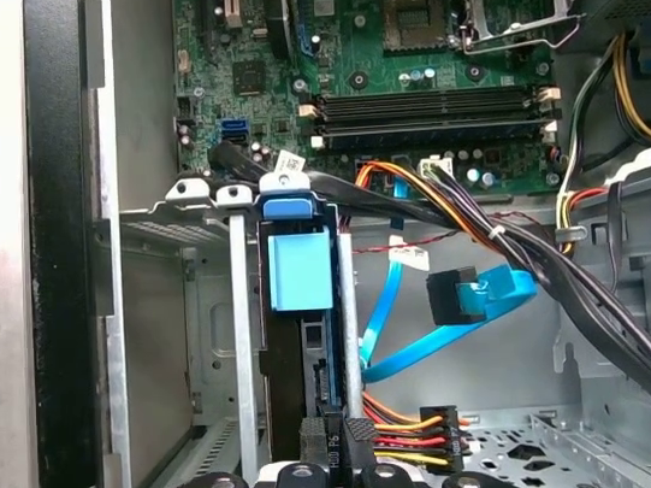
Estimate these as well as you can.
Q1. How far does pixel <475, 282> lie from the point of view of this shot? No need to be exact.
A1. 0.20 meters

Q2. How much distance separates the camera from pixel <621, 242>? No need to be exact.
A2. 0.25 meters

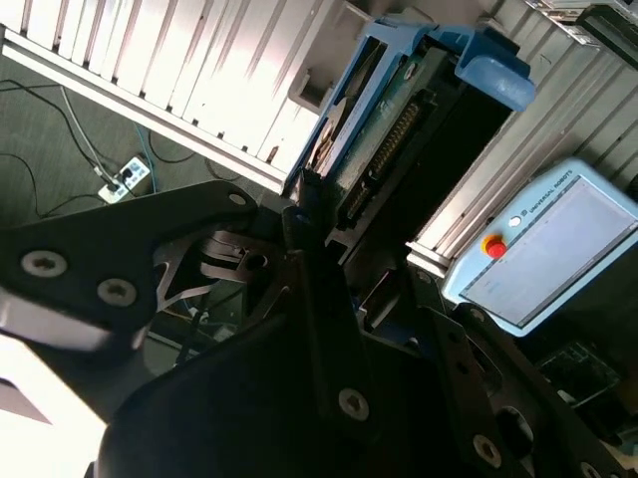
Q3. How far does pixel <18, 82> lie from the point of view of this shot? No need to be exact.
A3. 1.34 meters

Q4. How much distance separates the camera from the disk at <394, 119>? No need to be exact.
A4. 0.12 meters

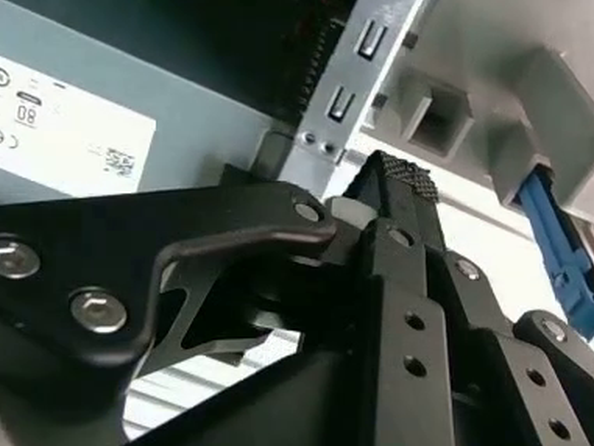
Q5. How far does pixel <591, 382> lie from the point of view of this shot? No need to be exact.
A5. 0.10 meters

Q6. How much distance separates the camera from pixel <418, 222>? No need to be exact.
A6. 0.14 meters

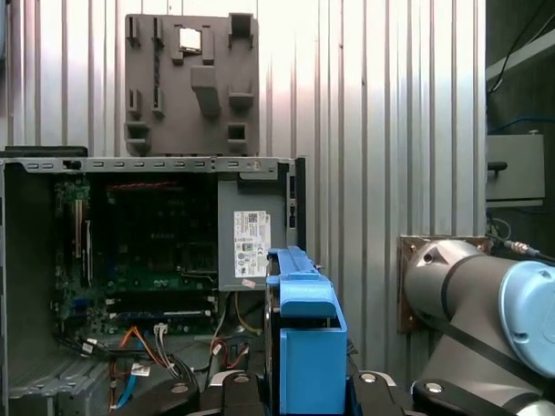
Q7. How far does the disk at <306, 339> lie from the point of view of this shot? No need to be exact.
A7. 0.11 meters

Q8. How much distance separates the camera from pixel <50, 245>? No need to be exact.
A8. 0.53 meters

